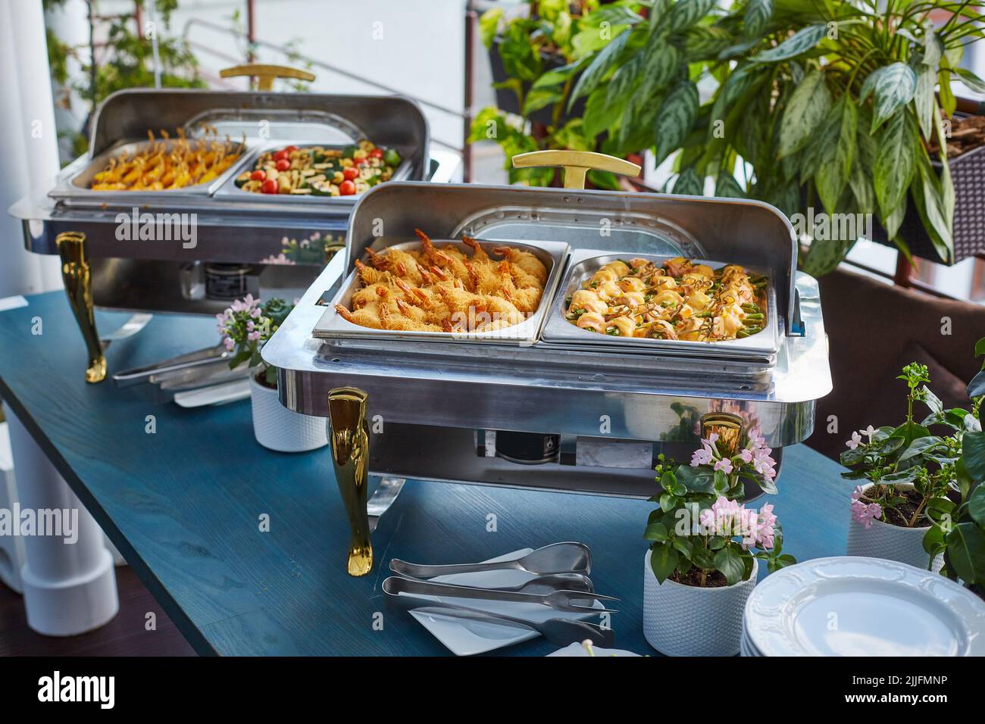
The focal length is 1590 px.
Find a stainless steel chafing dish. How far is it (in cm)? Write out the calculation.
Position in the image: (555, 372)
Edges: (263, 357), (823, 333)
Span in pixels = √((823 - 263)² + (357 - 333)²) = 561 px
Actual span ≈ 60.0 cm
Depth = focal length · actual span / span in pixels = 1590 · 60.0 / 561 = 170.1 cm
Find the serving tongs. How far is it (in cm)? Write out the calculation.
Position in the image: (498, 595)
Edges: (383, 585), (617, 599)
Span in pixels = √((617 - 383)² + (599 - 585)²) = 234 px
Actual span ≈ 24.6 cm
Depth = focal length · actual span / span in pixels = 1590 · 24.6 / 234 = 167.2 cm
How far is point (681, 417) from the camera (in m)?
1.62
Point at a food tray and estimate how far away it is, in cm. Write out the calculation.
Position in the image: (496, 336)
Edges: (315, 324), (558, 281)
Span in pixels = √((558 - 315)² + (324 - 281)²) = 247 px
Actual span ≈ 26.6 cm
Depth = focal length · actual span / span in pixels = 1590 · 26.6 / 247 = 171.2 cm
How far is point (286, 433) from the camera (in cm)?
200.9
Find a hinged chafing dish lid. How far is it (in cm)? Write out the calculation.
Position in the image: (586, 225)
Edges: (354, 209), (795, 241)
Span in pixels = √((795 - 354)² + (241 - 209)²) = 442 px
Actual span ≈ 52.3 cm
Depth = focal length · actual span / span in pixels = 1590 · 52.3 / 442 = 188.1 cm
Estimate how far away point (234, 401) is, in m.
2.17
